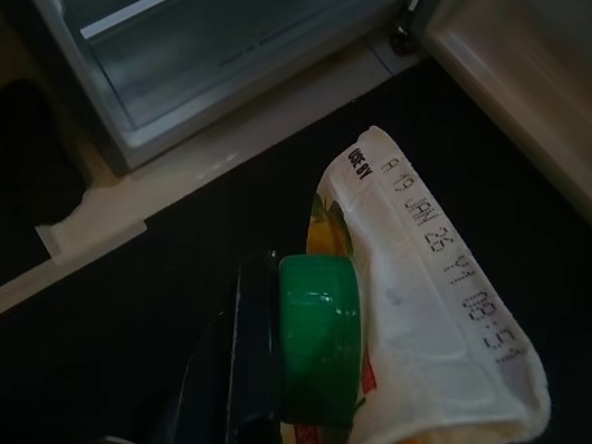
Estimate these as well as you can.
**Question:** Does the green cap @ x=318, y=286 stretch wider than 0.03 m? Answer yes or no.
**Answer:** no

